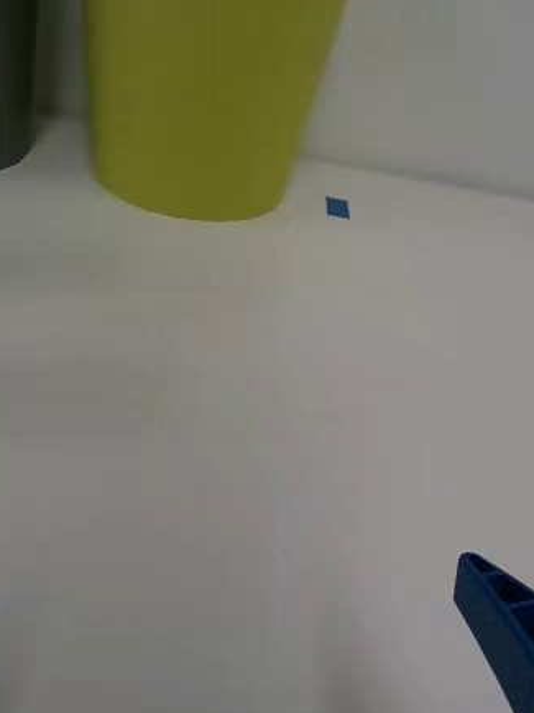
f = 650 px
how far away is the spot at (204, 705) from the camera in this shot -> Close to 20.1 cm.
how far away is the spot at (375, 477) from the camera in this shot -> Close to 30.3 cm.
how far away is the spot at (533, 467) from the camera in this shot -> Close to 33.3 cm.
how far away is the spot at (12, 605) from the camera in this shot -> Close to 21.3 cm.
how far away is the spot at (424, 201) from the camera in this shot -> Close to 59.9 cm.
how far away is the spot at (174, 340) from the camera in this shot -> Close to 35.6 cm.
